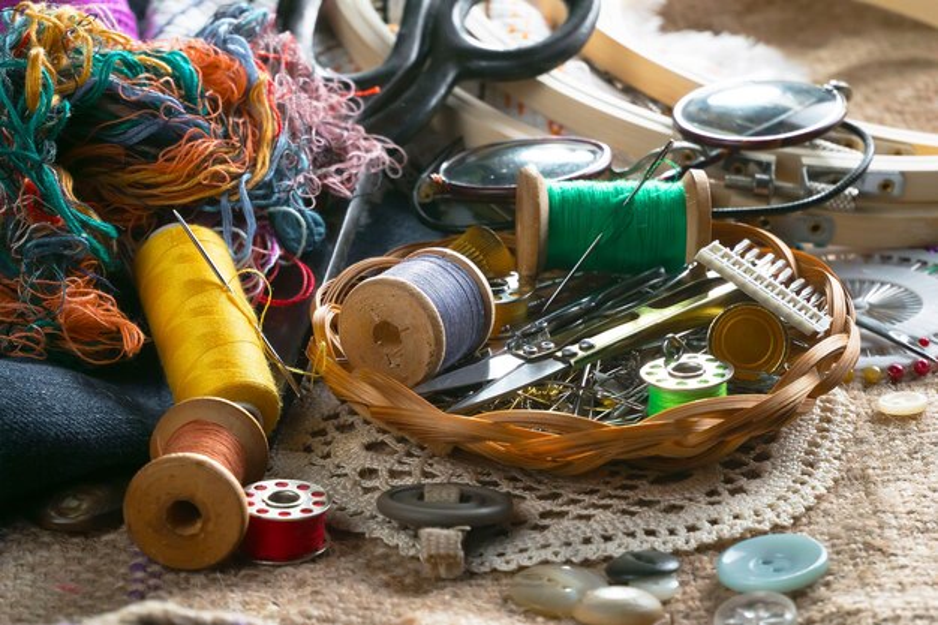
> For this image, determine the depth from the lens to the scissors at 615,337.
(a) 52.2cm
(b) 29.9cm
a
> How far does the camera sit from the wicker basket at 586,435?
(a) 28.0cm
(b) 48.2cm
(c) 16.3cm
b
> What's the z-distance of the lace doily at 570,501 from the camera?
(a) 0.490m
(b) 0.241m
a
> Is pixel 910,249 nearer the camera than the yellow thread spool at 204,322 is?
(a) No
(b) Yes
a
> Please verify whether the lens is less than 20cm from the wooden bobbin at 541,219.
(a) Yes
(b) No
b
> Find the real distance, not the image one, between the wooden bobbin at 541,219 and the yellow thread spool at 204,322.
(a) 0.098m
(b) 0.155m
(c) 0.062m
a
